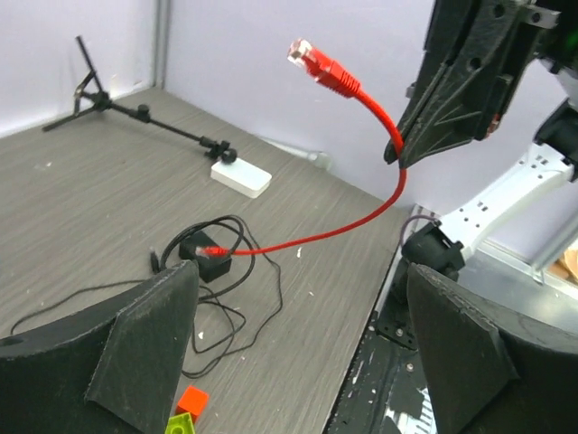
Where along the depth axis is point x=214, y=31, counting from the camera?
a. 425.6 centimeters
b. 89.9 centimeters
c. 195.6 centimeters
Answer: b. 89.9 centimeters
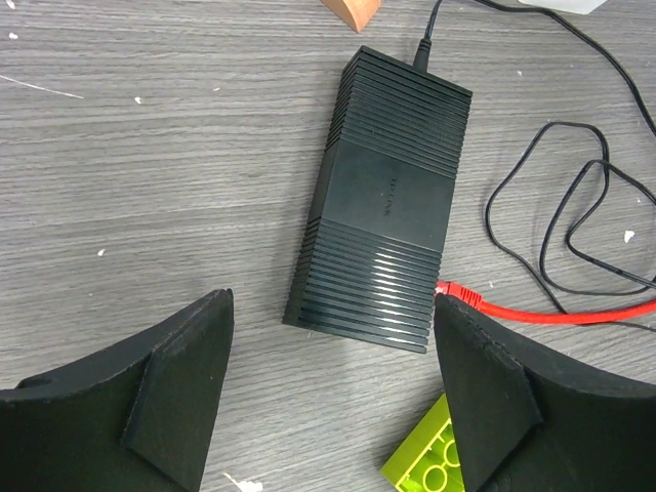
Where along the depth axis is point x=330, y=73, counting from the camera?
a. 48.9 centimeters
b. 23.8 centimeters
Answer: b. 23.8 centimeters
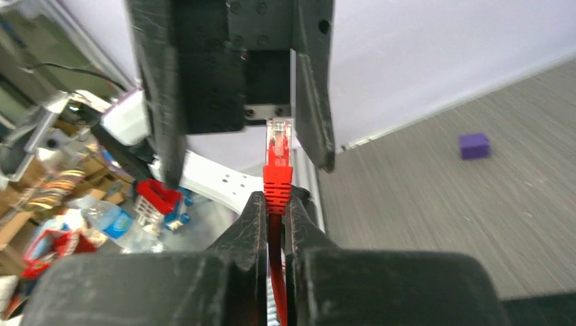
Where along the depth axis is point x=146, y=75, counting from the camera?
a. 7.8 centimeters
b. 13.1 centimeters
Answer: b. 13.1 centimeters
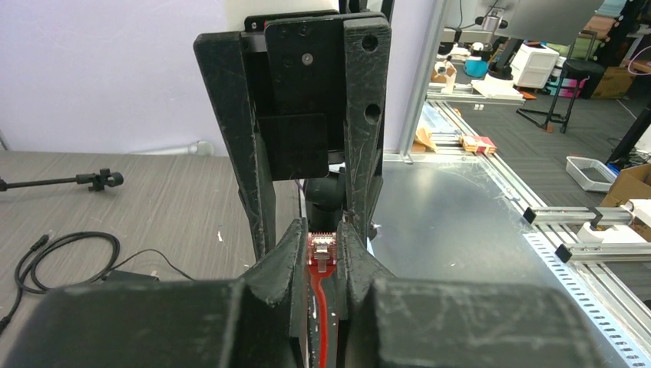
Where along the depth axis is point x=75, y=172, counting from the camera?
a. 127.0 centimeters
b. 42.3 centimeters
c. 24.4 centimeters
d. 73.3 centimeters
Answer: d. 73.3 centimeters
